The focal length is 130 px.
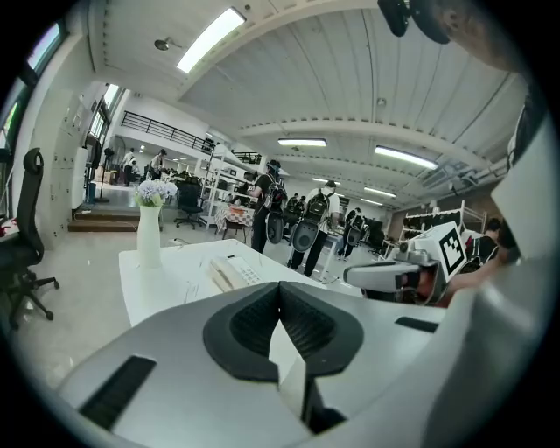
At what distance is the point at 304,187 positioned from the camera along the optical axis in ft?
15.780

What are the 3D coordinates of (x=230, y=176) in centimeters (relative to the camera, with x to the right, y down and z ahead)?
(-123.4, -115.5, 318.2)

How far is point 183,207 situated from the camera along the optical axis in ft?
8.126

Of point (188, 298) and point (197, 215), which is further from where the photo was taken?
point (197, 215)

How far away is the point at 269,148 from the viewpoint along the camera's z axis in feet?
14.020

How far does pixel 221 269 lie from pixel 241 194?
3299 millimetres

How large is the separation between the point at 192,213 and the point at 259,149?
3063 millimetres

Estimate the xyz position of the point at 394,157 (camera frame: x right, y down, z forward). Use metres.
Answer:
(2.735, -1.501, 2.351)

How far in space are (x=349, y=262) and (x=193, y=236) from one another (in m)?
3.894

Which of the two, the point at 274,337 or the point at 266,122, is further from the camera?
the point at 266,122

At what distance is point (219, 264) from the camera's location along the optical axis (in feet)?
1.487

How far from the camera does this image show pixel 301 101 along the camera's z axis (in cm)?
179.2

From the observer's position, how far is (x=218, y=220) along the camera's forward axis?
2.573 meters

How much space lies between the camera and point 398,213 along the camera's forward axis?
4.118 metres

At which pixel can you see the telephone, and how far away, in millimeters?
[234, 274], 437 millimeters

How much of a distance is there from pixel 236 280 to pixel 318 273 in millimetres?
2214

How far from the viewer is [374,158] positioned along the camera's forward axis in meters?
2.818

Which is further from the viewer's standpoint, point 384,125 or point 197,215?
point 197,215
